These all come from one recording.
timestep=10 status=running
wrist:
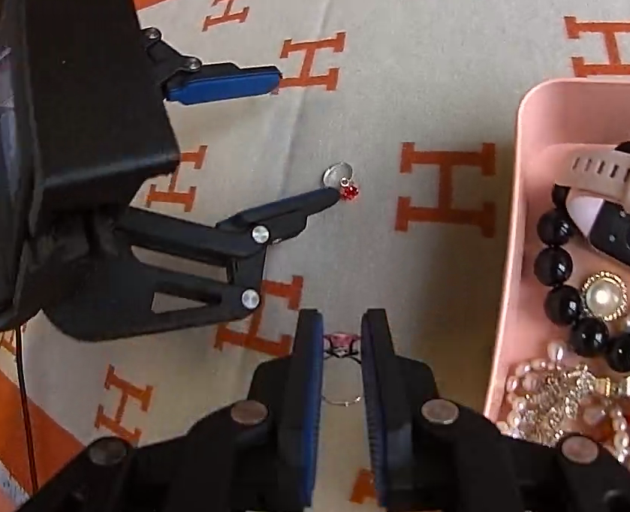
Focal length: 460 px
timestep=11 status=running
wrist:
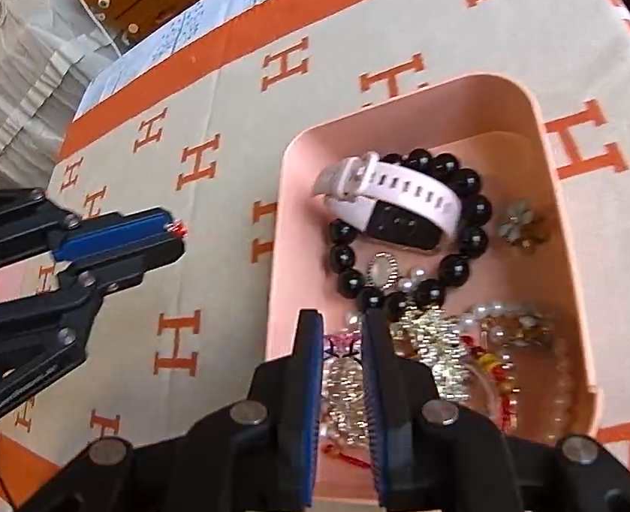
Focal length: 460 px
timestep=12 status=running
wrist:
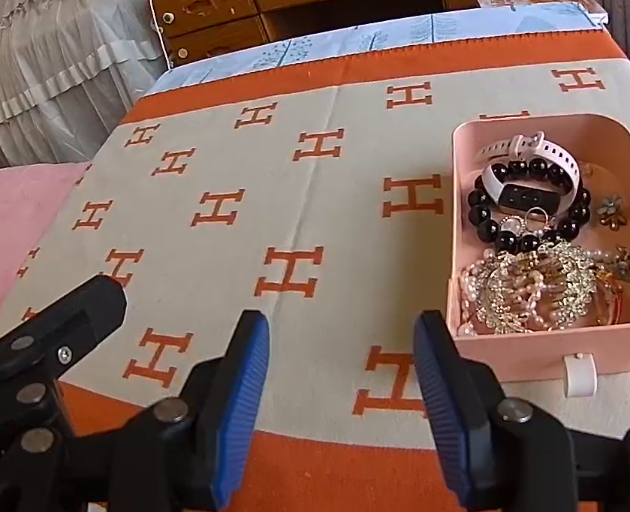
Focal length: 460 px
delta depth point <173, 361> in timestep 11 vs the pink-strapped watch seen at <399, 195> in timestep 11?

About 4.7 inches.

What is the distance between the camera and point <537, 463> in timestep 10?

About 2.8 inches.

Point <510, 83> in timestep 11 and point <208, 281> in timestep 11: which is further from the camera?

Point <208, 281> in timestep 11.

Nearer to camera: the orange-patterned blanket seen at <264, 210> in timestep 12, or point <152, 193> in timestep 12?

The orange-patterned blanket seen at <264, 210> in timestep 12.

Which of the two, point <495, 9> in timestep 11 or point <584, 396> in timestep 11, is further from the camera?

Point <495, 9> in timestep 11.

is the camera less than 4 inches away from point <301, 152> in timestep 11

No.

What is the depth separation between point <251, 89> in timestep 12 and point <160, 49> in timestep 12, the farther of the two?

About 31.1 inches.

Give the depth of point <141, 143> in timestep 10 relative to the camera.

About 3.5 inches.

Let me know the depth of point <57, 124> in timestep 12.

About 58.3 inches.

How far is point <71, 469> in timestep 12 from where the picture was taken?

About 2.8 inches.

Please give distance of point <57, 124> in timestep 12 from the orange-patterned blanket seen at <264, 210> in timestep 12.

About 59.2 inches.

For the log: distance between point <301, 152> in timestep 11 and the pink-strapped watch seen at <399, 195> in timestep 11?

About 3.1 inches.

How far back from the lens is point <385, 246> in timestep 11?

About 9.1 inches.

